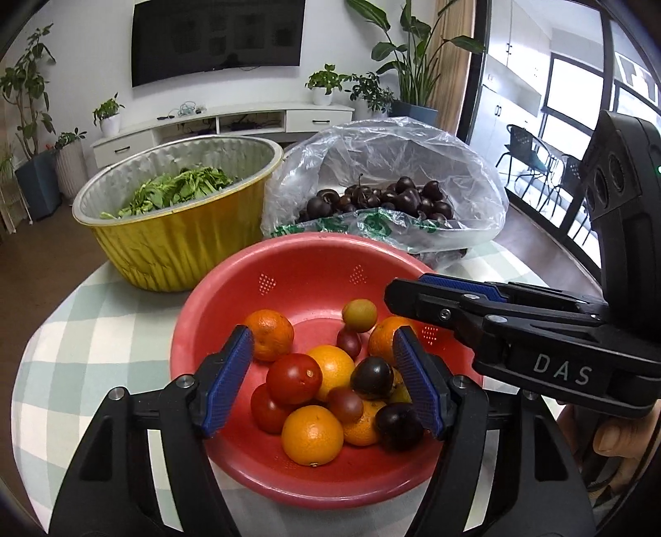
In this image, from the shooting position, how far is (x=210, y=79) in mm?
1455

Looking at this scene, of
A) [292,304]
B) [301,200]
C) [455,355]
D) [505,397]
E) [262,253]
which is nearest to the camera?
[505,397]

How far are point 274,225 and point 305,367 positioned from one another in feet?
0.477

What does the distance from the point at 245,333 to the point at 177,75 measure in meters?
2.183

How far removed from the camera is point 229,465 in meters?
0.083

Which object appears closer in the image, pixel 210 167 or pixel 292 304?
pixel 292 304

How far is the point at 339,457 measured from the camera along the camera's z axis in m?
0.123

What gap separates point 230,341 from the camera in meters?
0.094

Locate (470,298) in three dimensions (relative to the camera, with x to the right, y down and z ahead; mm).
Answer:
(61, 14, 93)

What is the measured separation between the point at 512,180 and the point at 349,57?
6.930ft

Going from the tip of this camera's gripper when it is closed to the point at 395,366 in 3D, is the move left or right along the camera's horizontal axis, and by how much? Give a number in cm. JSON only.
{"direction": "right", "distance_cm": 5.2}

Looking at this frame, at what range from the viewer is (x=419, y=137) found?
25.3 cm

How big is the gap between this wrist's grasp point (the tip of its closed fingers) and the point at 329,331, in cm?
8.3

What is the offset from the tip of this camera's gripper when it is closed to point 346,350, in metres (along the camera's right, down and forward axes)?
(0.018, 0.030, 0.052)

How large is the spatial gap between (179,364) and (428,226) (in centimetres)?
21.9

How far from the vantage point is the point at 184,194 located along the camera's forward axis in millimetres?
268

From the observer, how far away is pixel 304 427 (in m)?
0.112

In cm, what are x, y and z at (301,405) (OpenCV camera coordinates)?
(-1.3, 8.5, 13.9)

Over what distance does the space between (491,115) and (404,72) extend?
122.2cm

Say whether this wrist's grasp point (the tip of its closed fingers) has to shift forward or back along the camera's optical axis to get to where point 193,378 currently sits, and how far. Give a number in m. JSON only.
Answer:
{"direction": "back", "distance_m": 0.059}

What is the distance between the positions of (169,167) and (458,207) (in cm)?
40.2

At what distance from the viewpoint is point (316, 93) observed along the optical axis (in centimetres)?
164.7

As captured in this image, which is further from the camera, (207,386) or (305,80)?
(305,80)

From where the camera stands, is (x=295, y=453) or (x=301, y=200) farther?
(x=301, y=200)

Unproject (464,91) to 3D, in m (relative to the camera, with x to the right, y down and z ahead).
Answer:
(1.357, -1.655, 1.723)

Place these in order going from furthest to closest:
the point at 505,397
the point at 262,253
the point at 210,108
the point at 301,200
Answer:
1. the point at 210,108
2. the point at 301,200
3. the point at 262,253
4. the point at 505,397

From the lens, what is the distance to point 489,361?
6.7cm
